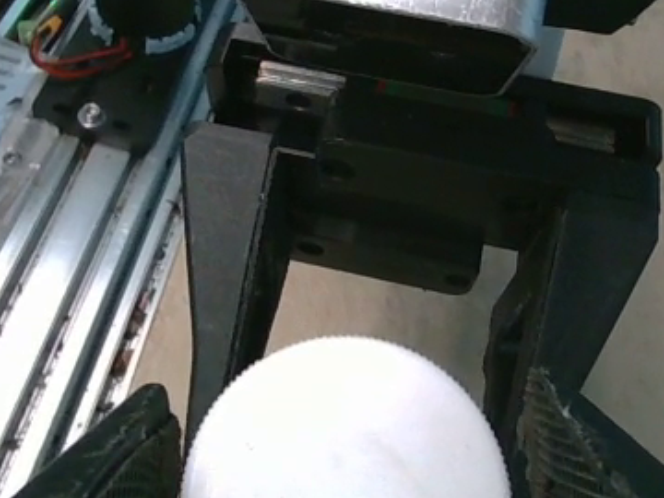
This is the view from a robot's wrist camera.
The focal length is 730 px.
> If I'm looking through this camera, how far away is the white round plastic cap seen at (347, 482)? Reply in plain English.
Looking through the camera, the white round plastic cap seen at (347, 482) is about 0.083m away.
